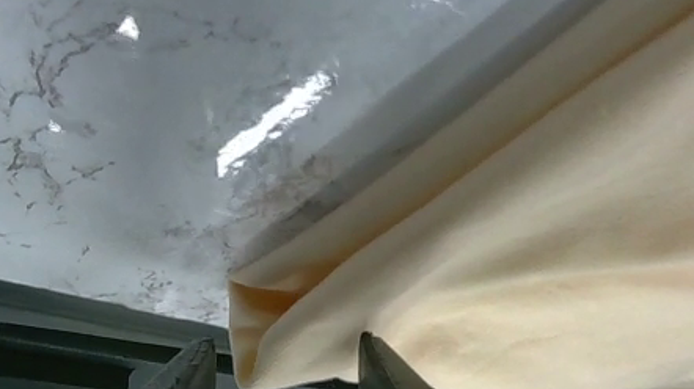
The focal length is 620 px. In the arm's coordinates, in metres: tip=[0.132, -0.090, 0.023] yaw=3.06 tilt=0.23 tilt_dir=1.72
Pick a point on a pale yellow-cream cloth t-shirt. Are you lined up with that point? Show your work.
Pale yellow-cream cloth t-shirt: at (573, 250)
Spot straight below the gripper: (284, 341)
Offset right in the picture: about 0.060 m
Offset up in the picture: about 0.032 m
Picture right, in the arm's axes = (cos(yaw), sin(yaw)) = (cos(3.06), sin(3.06)) = (-0.997, 0.082)
Picture up, in the arm's axes = (-sin(yaw), cos(yaw)) = (-0.082, -0.997)
Move = offset right * picture right + offset up * picture up = 0.060 * (-0.997, 0.082) + 0.032 * (-0.082, -0.997) = (-0.062, -0.027) m
Target = tip + move = (0.132, -0.090) + (-0.062, -0.027) = (0.070, -0.117) m
Length of the move = sqrt((-0.062)^2 + (-0.027)^2) = 0.068 m
Lined up (within 0.02 m)? 0.068 >= 0.02, so no
